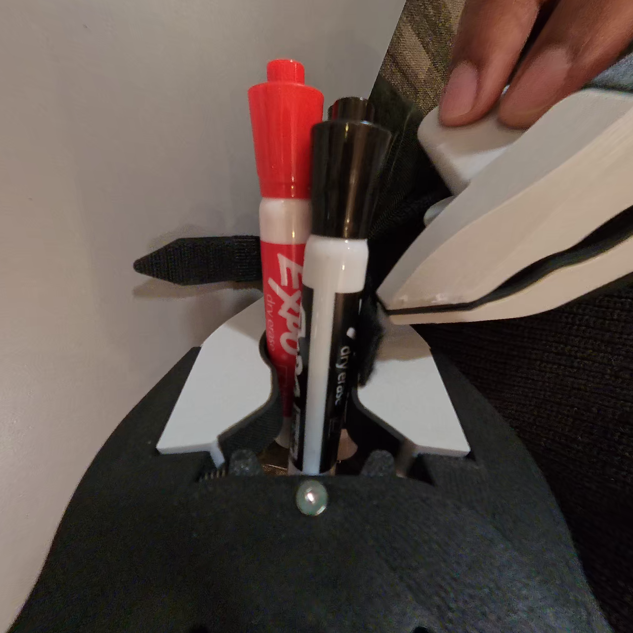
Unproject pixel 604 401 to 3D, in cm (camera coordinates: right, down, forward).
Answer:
(14.6, 4.3, 13.4)

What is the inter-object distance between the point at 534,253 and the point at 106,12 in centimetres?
14.3

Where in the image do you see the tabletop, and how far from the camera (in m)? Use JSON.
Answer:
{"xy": [85, 171], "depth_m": 0.092}

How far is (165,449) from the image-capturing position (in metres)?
0.062

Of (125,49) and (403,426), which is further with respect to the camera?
(125,49)

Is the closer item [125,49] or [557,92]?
[557,92]

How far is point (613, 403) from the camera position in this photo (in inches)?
5.21

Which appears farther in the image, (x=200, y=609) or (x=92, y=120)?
(x=92, y=120)

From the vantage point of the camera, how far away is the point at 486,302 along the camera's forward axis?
71 millimetres

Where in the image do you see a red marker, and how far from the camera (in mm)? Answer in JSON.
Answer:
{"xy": [284, 219], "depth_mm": 71}

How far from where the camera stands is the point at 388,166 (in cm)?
24.0

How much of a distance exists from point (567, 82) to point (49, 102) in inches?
5.60

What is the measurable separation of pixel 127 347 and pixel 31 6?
0.110 metres

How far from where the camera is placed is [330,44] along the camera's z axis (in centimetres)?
12.1

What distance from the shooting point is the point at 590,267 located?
2.87 inches

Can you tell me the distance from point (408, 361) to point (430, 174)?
24.6 cm

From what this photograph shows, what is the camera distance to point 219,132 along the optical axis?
10.9 centimetres

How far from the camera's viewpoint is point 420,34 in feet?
2.997

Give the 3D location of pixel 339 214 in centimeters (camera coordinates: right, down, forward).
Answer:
(0.5, -2.4, 6.2)
